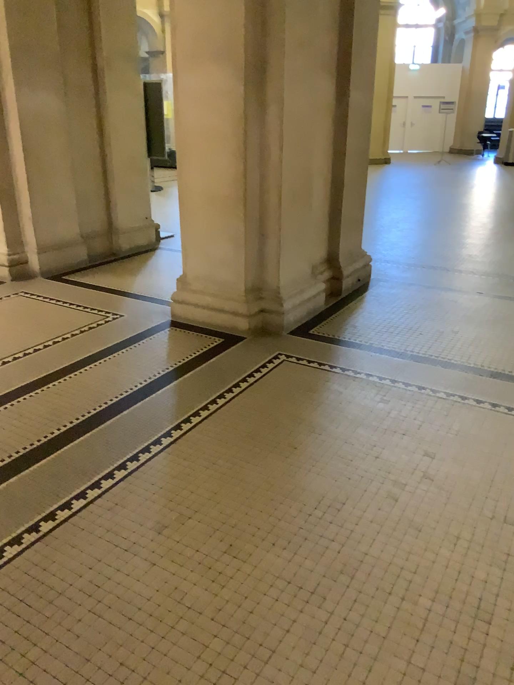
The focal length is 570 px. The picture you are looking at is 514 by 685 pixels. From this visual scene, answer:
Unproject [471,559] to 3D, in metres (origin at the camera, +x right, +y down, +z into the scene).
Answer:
(0.77, 0.80, 2.04)

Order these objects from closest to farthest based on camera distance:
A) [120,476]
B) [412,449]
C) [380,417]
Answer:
[120,476] < [412,449] < [380,417]

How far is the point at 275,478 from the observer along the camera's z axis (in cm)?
248

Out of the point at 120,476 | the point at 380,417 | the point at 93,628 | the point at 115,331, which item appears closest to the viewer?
the point at 93,628

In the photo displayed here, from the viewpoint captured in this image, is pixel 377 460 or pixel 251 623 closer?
pixel 251 623

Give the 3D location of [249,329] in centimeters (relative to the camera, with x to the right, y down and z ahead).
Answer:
(-5, -4, 409)

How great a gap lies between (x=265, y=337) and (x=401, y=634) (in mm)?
2485

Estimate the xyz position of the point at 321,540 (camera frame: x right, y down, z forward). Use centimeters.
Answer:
(24, 77, 212)

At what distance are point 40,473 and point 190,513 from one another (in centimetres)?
74

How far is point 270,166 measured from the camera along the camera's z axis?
388cm

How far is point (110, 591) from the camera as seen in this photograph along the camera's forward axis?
6.18 ft

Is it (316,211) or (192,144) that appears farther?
(316,211)

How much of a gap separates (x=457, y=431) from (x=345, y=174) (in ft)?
8.03

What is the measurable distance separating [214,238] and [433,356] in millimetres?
1717

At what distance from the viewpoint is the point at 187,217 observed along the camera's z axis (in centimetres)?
418

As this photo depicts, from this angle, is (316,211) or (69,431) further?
(316,211)

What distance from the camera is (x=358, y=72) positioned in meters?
4.56

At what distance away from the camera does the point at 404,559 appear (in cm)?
204

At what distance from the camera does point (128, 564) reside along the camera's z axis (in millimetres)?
2000

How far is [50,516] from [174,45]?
307 cm

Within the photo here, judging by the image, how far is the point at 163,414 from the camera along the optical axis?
9.84 ft

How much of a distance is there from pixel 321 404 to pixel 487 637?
60.1 inches

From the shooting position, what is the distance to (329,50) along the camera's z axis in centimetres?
401
